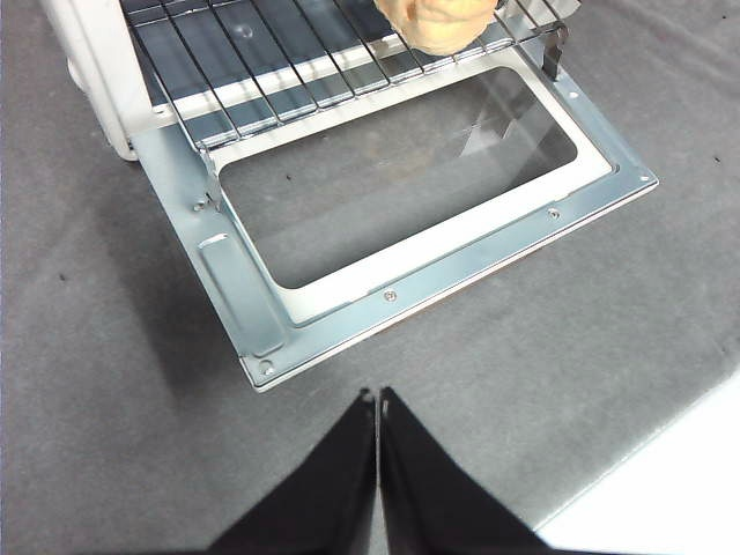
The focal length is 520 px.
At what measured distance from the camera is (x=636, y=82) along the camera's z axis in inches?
17.63

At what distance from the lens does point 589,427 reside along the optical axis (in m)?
0.316

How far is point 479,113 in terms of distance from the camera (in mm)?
403

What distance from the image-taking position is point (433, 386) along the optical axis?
1.017 feet

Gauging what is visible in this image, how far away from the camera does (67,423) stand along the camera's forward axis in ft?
0.884

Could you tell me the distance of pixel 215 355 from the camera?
0.972 ft

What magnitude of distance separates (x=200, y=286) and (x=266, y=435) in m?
0.096

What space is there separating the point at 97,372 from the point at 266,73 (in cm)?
20.3

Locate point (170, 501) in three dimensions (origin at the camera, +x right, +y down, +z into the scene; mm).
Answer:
(-104, 112, 264)

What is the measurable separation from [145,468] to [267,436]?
0.062 meters

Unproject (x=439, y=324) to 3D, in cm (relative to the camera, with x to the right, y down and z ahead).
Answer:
(3.8, 2.9, 32.7)

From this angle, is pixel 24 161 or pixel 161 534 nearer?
pixel 161 534

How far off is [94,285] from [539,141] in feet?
1.054

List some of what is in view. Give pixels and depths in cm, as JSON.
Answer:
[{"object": "oven", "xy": [439, 260], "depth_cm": 29.6}]

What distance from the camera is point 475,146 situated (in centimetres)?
38.9

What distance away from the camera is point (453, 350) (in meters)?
0.321

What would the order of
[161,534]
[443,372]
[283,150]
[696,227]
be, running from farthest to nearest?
[696,227], [283,150], [443,372], [161,534]

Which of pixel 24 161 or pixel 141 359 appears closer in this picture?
pixel 141 359
